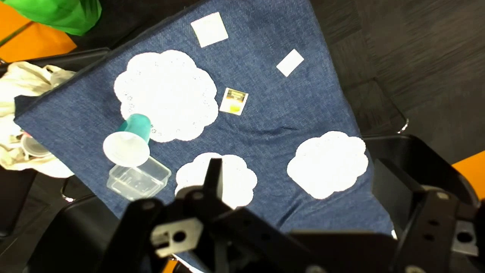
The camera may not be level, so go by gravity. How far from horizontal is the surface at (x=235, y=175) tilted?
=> 0 deg
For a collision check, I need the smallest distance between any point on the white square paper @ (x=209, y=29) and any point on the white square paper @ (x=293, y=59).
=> 13.7 cm
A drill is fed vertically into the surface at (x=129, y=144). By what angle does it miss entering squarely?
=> 4 deg
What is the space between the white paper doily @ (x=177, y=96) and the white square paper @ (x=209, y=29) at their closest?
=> 3.8 cm
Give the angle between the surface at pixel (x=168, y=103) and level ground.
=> 1 deg
